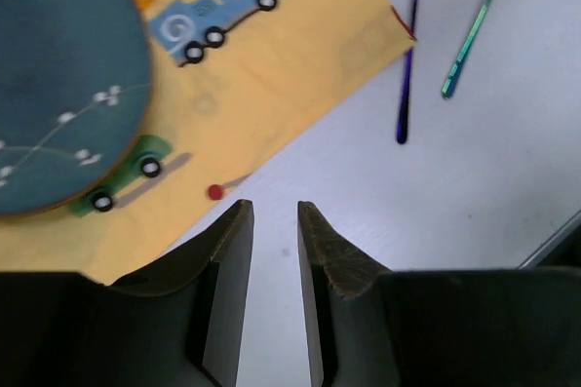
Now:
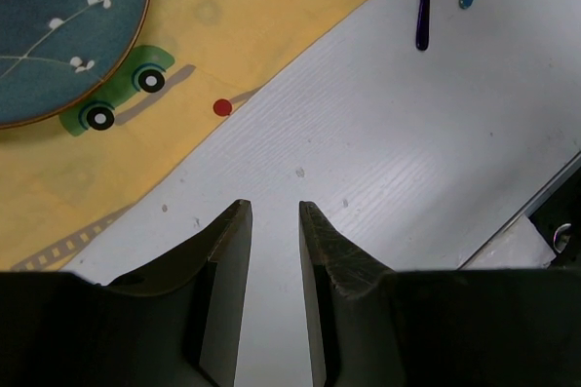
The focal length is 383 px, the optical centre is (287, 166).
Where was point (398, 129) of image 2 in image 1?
[379, 211]
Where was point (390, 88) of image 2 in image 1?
[373, 173]
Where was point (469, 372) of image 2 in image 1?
on the gripper
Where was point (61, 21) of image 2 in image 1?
[71, 116]
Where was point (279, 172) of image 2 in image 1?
[265, 251]
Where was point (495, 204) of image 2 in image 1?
hidden
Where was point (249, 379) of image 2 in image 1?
out of view
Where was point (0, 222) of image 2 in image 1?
hidden
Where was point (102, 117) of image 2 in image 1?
[105, 200]
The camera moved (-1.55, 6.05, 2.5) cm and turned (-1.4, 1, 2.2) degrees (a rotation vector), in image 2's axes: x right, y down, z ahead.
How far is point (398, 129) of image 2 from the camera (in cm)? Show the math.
Match in image 1: (379, 211)
Lens distortion: small
With the camera's turn undone = (379, 211) rotated by (1.4, -1, -2.2) degrees = (373, 198)
Parallax in y = 198 - 129 = 69 px
Pixels from centre = 198 - 166 = 32 px
Depth = (focal length * move down - pixels from centre * move ahead) / parallax = (383 * 6.05 - 32 * 2.5) / 69 = (2317.15 - 80) / 69 = 2237.15 / 69 = 32.4 cm
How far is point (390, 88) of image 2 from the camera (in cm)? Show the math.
Match in image 1: (373, 173)
Lens distortion: small
With the camera's turn undone = (373, 173) rotated by (1.4, -1, -2.2) degrees = (366, 160)
Parallax in y = 160 - 88 = 72 px
Pixels from centre = 160 - 166 = -6 px
Depth = (focal length * move down - pixels from centre * move ahead) / parallax = (383 * 6.05 - (-6) * 2.5) / 72 = (2317.15 - (-15)) / 72 = 2332.15 / 72 = 32.4 cm
